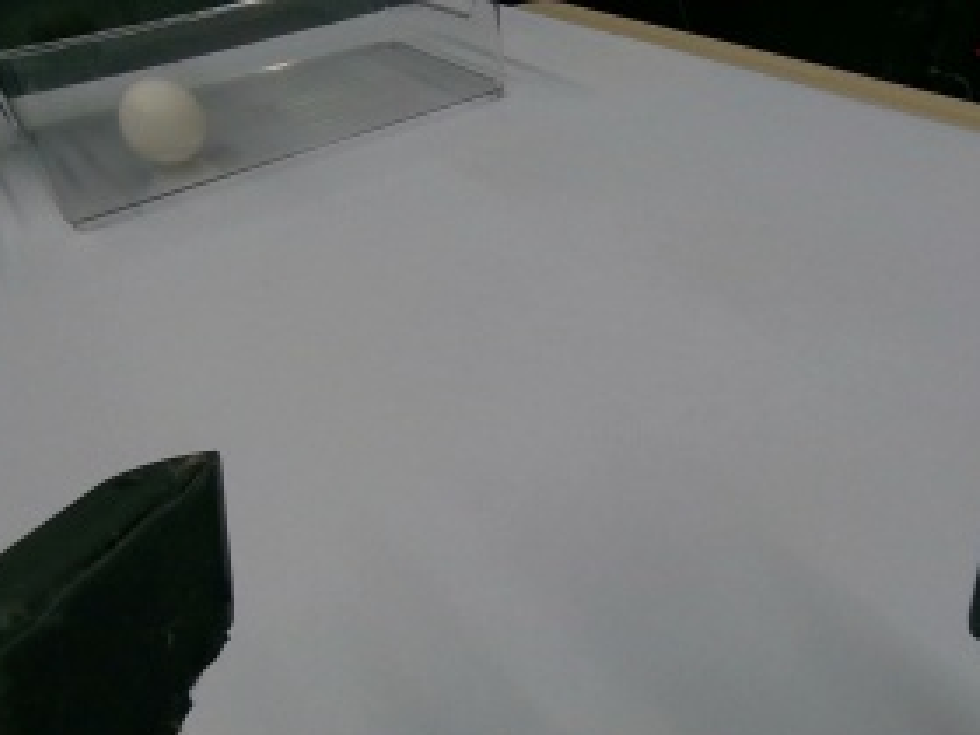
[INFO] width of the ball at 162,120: 1.5 inches.
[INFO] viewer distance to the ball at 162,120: 14.1 inches.
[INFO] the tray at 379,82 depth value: 17.4 inches.
